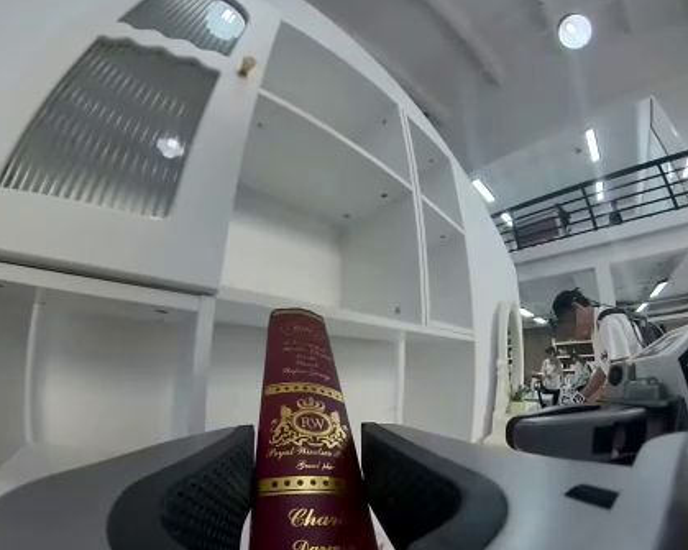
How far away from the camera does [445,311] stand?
731 millimetres

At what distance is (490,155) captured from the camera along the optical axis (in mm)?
4090

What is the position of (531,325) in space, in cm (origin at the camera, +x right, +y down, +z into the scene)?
(421.7, 103.0, 491.2)

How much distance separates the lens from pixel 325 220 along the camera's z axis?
68.6 centimetres

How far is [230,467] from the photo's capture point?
0.208 ft

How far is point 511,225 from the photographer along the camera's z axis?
4.217 metres

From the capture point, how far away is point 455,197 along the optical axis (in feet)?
2.602

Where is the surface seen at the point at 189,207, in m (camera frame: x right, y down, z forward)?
(-0.147, -0.069, 0.211)

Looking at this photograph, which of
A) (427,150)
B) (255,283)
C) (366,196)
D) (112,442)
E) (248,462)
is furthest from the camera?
(427,150)

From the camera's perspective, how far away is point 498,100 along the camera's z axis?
11.345 feet

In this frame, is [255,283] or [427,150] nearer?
[255,283]

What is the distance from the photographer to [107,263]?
0.151 m

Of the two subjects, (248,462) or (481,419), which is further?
(481,419)

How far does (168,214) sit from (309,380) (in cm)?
20.3

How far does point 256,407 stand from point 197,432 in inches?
12.84

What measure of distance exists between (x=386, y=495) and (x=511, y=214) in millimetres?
5367

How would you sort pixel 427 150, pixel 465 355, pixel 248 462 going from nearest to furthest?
pixel 248 462 → pixel 465 355 → pixel 427 150

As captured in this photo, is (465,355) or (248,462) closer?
(248,462)

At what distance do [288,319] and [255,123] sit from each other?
389 mm

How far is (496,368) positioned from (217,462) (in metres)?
1.717

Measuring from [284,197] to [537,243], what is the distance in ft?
15.544

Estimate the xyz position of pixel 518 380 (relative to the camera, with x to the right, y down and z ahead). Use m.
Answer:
(1.316, 0.739, 1.584)

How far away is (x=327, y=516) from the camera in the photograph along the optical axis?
6.4 centimetres
